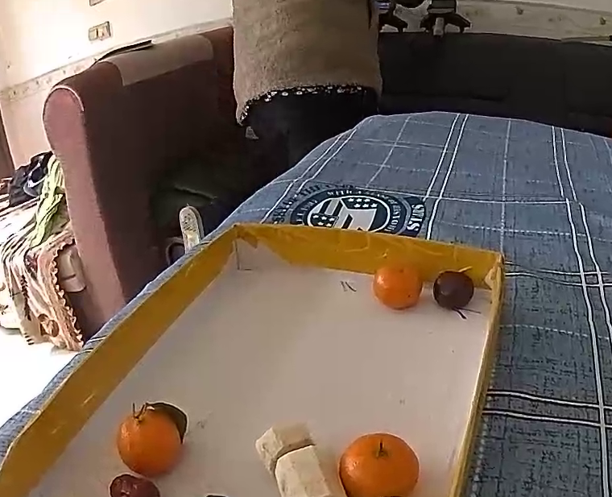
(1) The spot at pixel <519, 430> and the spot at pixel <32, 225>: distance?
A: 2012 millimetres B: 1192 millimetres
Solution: A
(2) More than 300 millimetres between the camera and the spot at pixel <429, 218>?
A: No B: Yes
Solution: B
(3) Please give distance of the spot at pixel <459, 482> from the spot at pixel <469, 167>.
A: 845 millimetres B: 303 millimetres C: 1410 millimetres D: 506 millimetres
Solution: D
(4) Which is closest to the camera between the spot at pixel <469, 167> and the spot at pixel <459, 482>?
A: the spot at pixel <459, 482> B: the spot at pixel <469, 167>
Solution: A
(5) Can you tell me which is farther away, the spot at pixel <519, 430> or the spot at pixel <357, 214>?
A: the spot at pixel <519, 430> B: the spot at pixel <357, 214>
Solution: B
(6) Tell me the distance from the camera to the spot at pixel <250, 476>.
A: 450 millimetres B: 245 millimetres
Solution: B
